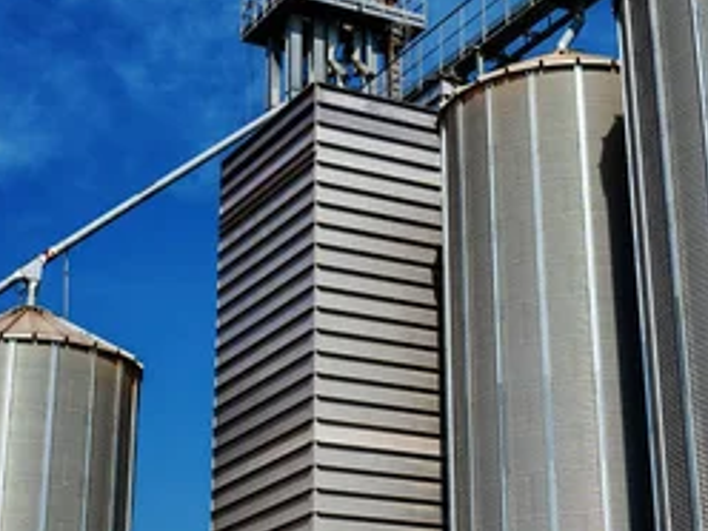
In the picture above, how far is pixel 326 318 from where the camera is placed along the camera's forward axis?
34251 mm

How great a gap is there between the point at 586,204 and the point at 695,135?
465cm

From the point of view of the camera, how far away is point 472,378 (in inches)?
1279

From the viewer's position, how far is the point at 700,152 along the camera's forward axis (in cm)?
2718

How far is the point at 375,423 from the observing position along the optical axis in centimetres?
3390

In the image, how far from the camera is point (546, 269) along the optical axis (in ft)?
103

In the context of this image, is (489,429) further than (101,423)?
No

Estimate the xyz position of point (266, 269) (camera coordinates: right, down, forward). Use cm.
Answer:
(-195, 9, 3668)

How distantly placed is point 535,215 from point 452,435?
4784 mm

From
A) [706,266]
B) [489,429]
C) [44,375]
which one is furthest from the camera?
[44,375]

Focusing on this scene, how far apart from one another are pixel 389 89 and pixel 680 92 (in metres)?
16.3

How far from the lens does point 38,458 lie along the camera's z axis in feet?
123

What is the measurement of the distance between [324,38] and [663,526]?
66.8ft

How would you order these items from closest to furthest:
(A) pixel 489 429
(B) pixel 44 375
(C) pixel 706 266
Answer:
(C) pixel 706 266 → (A) pixel 489 429 → (B) pixel 44 375

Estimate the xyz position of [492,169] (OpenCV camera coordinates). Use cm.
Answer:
(283, -196, 3313)

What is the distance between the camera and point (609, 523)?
96.3 ft

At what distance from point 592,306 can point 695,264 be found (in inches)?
172

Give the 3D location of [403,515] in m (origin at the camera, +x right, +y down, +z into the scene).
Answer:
(1.03, 5.10, 33.50)

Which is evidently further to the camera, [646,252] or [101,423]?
[101,423]

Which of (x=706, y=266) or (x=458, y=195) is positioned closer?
(x=706, y=266)

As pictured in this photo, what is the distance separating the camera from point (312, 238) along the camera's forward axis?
34.8 metres

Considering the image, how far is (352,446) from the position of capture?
1318 inches

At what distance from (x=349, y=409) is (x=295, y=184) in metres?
5.49
